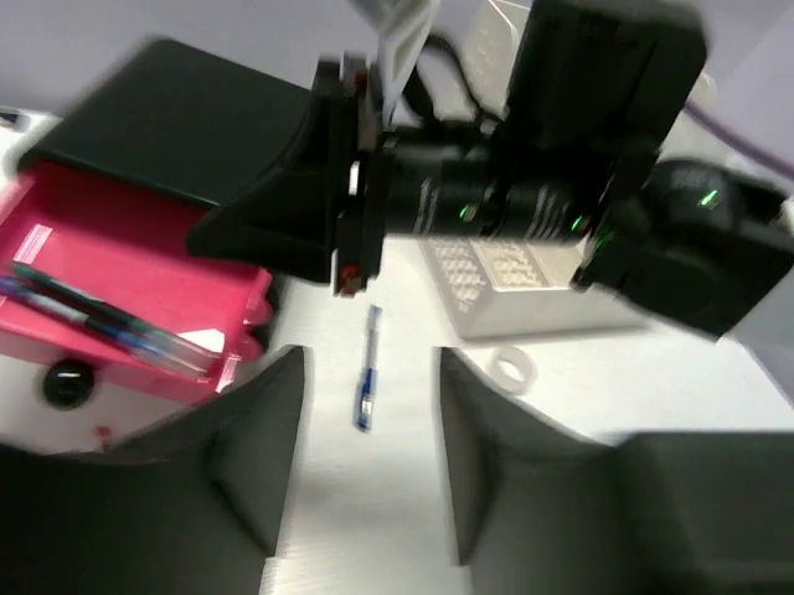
Input: Is a right pan the correct fix for the black knob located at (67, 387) being off-centre?
Output: no
Input: If the robot's rightward approach in the camera view was meant to end in line with the black knob, which error did it make, overshot or stopped short?
Output: overshot
